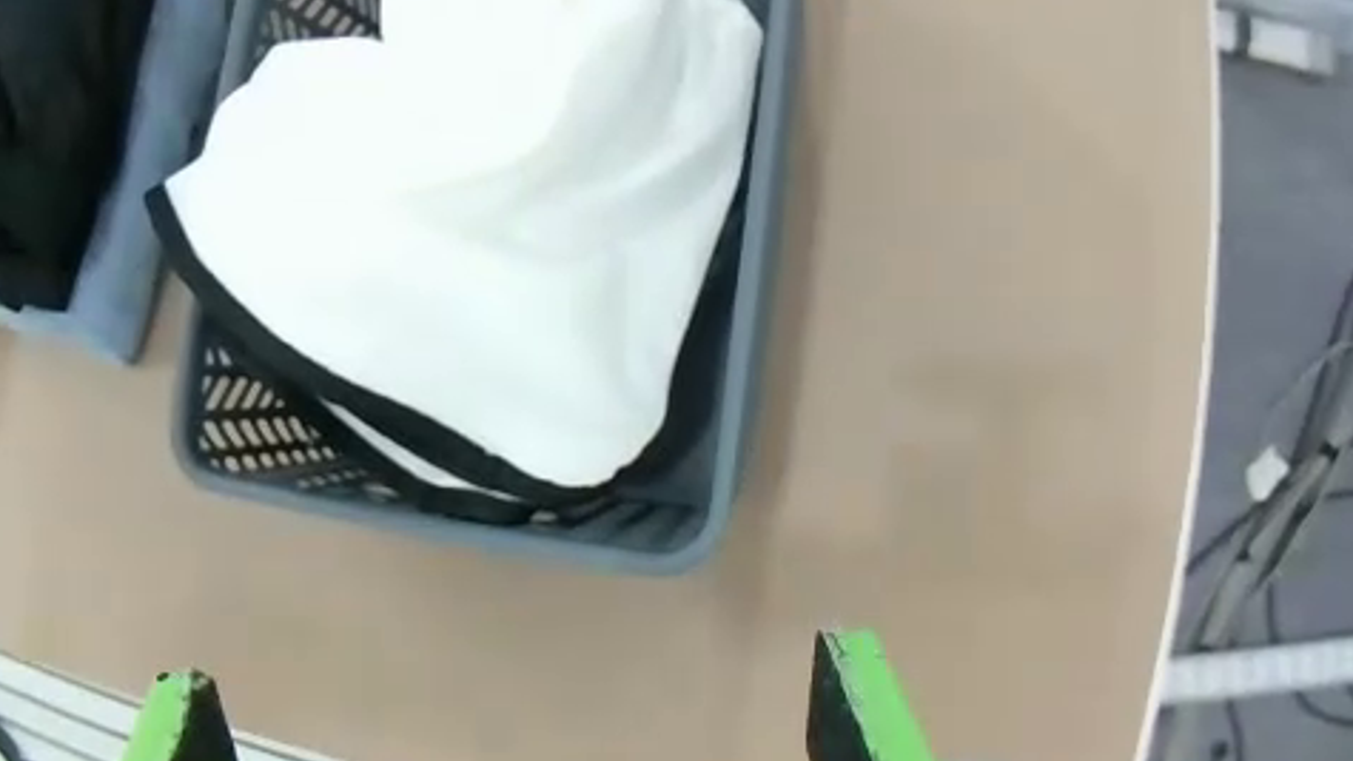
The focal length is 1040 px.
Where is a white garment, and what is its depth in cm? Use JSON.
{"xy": [468, 203], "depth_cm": 33.5}
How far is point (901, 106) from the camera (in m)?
0.439
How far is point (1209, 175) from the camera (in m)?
0.396
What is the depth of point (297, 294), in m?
0.335
